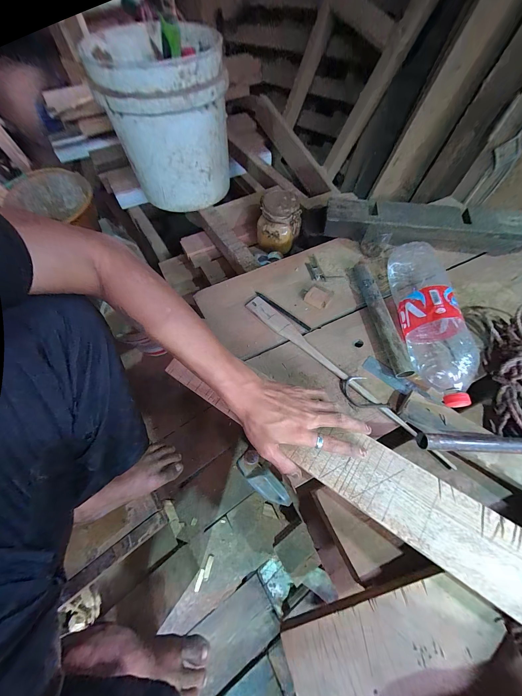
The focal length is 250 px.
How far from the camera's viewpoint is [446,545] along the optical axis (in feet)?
0.903

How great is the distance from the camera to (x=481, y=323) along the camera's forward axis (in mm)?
478

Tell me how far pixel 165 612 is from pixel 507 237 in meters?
1.105

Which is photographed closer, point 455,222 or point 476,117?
point 455,222

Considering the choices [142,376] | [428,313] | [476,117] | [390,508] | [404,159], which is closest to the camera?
[390,508]

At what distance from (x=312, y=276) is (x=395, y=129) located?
0.773 m

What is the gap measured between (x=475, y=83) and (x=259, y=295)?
2.443 feet

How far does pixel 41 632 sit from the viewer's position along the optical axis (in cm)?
27.4

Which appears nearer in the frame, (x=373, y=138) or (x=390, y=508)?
(x=390, y=508)

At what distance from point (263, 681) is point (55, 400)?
103.3cm

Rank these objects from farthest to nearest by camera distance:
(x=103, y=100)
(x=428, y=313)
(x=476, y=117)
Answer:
1. (x=476, y=117)
2. (x=103, y=100)
3. (x=428, y=313)

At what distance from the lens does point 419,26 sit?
610 millimetres

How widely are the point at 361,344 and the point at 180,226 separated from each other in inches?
50.41

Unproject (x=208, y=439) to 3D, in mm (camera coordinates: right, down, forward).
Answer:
(-224, 390, 1054)

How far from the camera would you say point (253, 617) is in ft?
2.550

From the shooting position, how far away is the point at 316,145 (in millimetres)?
1275

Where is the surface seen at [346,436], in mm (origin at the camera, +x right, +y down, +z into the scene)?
(117, 122, 340)

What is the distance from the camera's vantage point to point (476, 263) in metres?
0.556

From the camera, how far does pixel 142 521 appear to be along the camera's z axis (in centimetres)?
48.9

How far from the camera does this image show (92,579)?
1.459ft

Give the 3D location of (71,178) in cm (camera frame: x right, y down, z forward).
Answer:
(-70.2, -63.0, 91.4)

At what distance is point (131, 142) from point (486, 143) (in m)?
0.833

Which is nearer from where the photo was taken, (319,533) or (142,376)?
(319,533)
